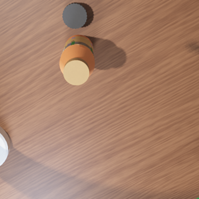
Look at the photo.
### Depth estimate for the cap near (x=74, y=15), please. Use centimetres. Round it. Digits only.
42

### ok so the bottle near (x=77, y=59) and pixel (x=30, y=35), which one is further away from the camera in this shot
pixel (x=30, y=35)

### Quick one: depth of pixel (x=81, y=75)? Use centimetres. Round it. Digits only.
34

### What's the range from the camera to pixel (x=88, y=70)? Use centimetres. Round it. Digits only.
34

### Report the depth value at pixel (x=165, y=47). Use centimetres. Round it. Digits only.
47

### How far into the scene is pixel (x=53, y=194), counting from the camera? Use centimetres. Round it. Digits only.
57

### How much farther than pixel (x=90, y=18) is pixel (x=52, y=171) from the camera? Use centimetres. Round it. Digits only.
10

